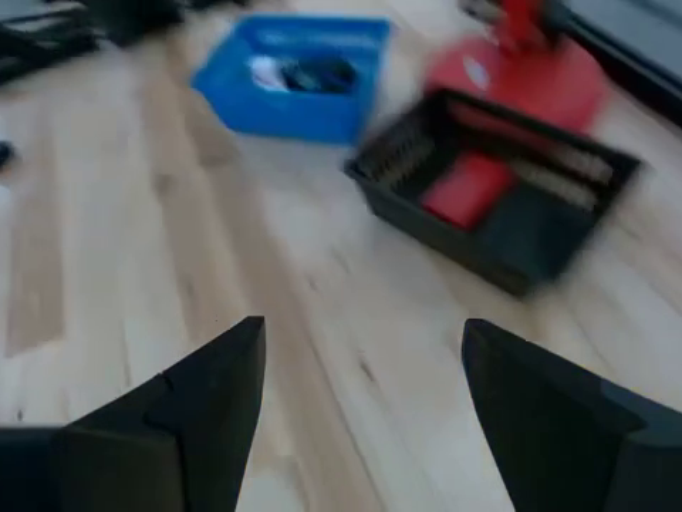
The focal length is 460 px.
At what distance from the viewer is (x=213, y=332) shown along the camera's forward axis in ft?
1.035

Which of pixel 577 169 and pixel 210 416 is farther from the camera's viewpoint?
pixel 577 169

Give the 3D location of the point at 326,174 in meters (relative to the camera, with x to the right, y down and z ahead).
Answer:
(-0.013, -0.069, 0.389)

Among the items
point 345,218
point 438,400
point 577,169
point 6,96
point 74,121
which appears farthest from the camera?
point 6,96

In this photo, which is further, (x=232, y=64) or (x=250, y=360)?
(x=232, y=64)

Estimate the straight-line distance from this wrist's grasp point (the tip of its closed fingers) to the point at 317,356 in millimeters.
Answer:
193

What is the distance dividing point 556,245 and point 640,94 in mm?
184

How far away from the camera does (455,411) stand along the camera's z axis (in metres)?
0.266

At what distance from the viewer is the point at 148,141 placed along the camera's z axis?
44.8cm

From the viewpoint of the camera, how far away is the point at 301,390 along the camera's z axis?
0.284m

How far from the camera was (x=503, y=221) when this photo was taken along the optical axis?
1.041 ft

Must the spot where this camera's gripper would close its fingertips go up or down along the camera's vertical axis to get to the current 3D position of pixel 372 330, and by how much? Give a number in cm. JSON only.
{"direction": "down", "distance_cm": 3.0}

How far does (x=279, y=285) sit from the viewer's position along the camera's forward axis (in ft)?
1.085

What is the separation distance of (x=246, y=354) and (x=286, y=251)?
264 millimetres

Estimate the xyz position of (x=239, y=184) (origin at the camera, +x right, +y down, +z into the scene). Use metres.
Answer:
(-0.088, -0.062, 0.396)

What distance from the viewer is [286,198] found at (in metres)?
0.379

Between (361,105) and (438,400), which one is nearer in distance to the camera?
(438,400)

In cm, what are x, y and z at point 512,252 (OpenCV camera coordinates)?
(11.0, -0.2, 30.2)

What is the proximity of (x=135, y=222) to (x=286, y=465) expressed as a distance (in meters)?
0.241

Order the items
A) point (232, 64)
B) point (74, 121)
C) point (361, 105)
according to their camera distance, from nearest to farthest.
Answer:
1. point (361, 105)
2. point (232, 64)
3. point (74, 121)

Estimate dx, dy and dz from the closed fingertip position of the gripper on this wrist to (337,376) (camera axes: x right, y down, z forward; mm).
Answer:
(-8, 56, 178)

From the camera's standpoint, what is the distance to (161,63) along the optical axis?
0.530 meters

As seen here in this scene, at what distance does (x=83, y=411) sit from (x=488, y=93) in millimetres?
381

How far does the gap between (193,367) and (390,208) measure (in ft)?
0.824

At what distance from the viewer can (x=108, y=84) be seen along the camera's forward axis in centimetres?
51.9

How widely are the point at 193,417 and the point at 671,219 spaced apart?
1.182 feet

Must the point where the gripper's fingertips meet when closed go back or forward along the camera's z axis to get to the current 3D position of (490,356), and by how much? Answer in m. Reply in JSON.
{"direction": "back", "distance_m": 0.018}
